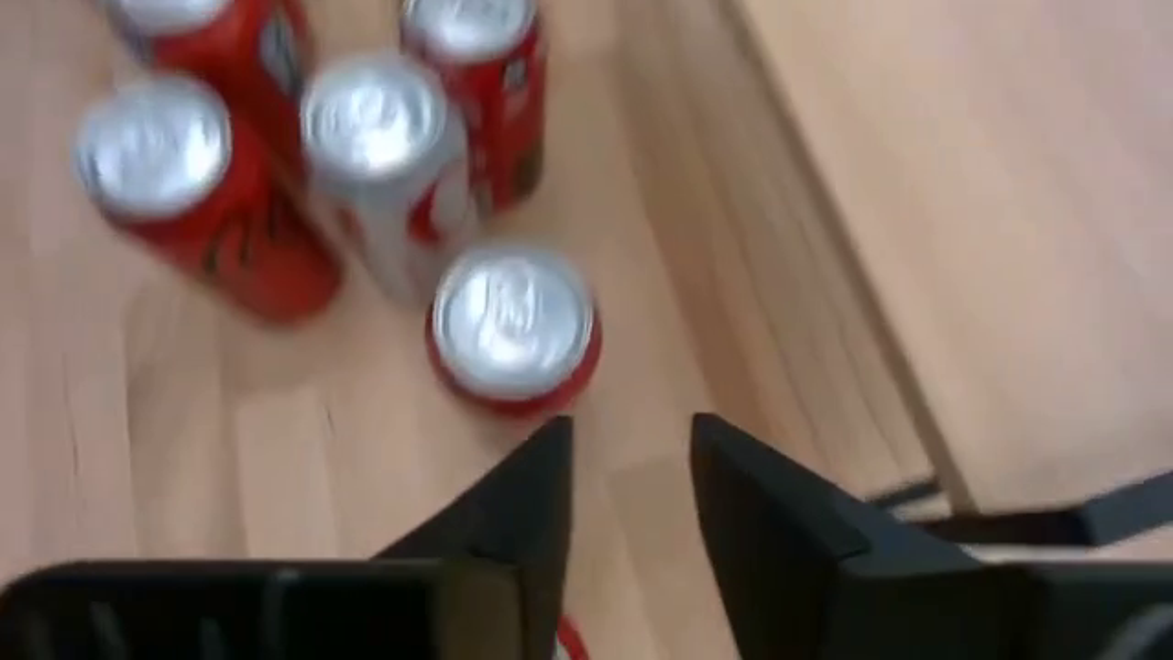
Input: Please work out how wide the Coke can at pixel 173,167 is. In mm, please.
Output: 55
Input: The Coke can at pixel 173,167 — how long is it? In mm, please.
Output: 127
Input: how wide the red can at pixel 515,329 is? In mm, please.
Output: 59
